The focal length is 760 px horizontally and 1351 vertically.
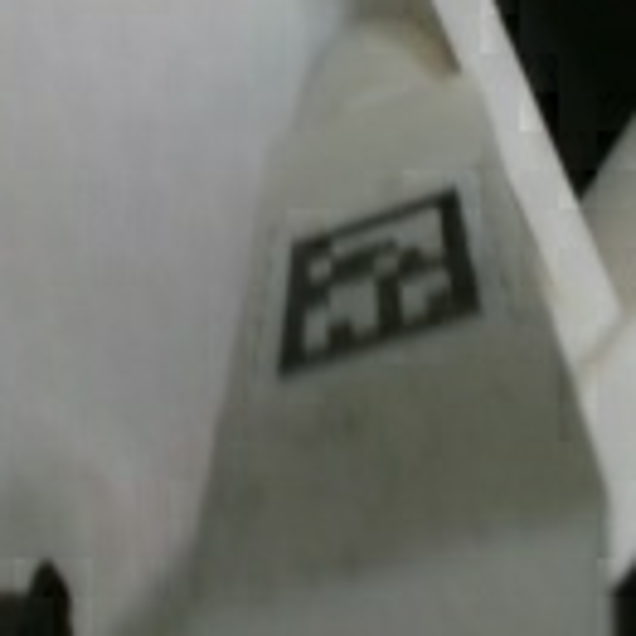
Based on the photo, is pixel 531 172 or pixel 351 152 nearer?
pixel 351 152

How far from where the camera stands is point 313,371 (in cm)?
7.1

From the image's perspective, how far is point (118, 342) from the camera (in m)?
0.154

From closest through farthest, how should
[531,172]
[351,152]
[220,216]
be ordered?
[351,152] → [531,172] → [220,216]

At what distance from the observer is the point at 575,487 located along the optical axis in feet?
0.176

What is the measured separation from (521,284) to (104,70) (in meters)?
0.094

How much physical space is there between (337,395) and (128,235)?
3.57 inches

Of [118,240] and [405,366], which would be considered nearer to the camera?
[405,366]

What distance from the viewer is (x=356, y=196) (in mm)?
92

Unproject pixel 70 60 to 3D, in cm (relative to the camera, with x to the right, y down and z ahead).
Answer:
(-4.5, -2.7, 14.0)

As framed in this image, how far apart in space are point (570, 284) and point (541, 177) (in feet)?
0.037

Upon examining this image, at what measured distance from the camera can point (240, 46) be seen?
0.139m

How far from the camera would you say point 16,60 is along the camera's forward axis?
0.141 metres

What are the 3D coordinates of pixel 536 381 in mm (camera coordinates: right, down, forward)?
(18, 3, 62)

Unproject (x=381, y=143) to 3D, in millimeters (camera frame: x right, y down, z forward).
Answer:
(8, -13, 99)

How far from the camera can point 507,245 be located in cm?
7.6

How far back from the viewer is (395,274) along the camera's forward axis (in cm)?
7.7

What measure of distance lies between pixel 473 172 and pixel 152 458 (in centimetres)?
9.3

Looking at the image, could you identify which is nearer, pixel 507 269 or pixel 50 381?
pixel 507 269

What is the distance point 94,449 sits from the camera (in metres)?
0.160

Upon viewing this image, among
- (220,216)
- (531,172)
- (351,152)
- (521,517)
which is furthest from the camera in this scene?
(220,216)

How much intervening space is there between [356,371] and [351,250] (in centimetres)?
1.6

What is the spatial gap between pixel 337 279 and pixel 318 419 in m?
0.016
